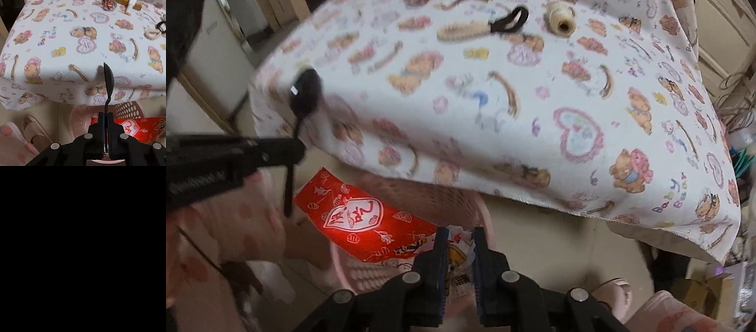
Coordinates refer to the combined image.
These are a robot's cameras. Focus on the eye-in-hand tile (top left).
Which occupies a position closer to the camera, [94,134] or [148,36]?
[94,134]

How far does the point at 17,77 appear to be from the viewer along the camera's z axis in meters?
0.119

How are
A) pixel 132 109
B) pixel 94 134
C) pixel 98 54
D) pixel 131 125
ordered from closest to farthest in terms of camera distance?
pixel 94 134 < pixel 98 54 < pixel 131 125 < pixel 132 109

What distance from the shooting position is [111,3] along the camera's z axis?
0.507ft

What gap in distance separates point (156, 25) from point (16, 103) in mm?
330

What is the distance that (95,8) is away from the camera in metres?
0.167

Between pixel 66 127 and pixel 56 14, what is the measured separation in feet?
1.526

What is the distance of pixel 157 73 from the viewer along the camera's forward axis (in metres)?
0.115

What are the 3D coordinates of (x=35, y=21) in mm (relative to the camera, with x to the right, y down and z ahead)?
(-91, -108, 154)

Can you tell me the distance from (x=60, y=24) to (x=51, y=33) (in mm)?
23

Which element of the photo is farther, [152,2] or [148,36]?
[152,2]

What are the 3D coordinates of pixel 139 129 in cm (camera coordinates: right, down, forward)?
(9.5, 8.1, 15.2)

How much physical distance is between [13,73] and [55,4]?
0.165 meters

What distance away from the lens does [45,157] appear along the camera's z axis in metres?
0.055

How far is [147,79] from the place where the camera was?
0.118 m

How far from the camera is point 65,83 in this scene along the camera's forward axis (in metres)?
0.136

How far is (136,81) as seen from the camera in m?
0.122

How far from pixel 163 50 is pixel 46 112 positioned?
531mm

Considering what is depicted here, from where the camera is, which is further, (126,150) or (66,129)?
(66,129)

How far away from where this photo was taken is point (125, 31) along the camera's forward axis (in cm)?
14.2

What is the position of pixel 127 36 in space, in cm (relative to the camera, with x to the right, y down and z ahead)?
(6.3, -7.0, 13.8)

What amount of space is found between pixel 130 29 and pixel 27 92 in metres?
0.225

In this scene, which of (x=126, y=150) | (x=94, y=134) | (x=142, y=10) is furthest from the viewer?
(x=142, y=10)
